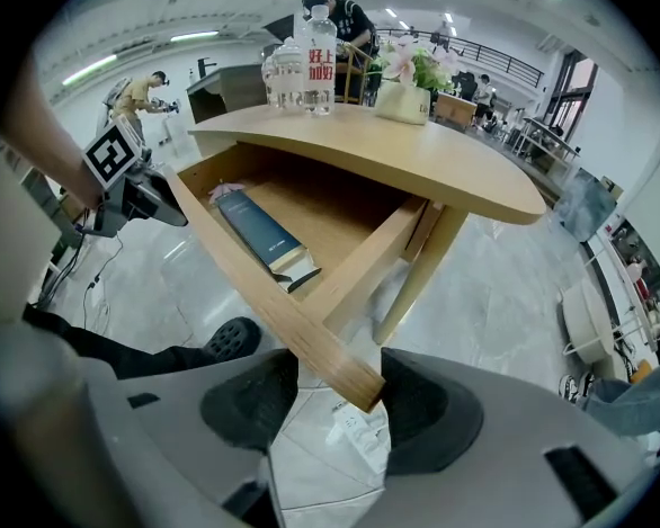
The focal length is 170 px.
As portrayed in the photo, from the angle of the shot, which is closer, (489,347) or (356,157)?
(356,157)

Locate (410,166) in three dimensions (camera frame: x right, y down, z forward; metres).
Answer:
(0.062, -0.078, 0.115)

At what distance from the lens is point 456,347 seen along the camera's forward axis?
1.386ft

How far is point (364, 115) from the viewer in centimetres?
28.6

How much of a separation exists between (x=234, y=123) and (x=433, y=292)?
2.418ft

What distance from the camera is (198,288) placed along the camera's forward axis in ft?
1.789

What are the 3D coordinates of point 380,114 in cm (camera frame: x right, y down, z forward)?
(9.9, -31.2, 27.9)

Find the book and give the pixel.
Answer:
[257, 235]

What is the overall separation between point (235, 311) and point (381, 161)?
22.17 inches

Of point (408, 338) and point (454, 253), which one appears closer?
point (408, 338)

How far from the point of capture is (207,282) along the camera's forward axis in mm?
564

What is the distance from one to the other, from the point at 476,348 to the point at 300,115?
2.611ft

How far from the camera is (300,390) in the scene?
37.4 centimetres

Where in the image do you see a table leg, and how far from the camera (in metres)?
(425,271), 0.235 metres

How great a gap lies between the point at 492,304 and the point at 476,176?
2.213 feet

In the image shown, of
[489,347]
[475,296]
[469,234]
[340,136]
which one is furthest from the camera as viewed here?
[469,234]

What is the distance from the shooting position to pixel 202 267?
23.68 inches

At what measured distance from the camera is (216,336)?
1.275 ft

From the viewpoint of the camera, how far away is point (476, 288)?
21.45 inches
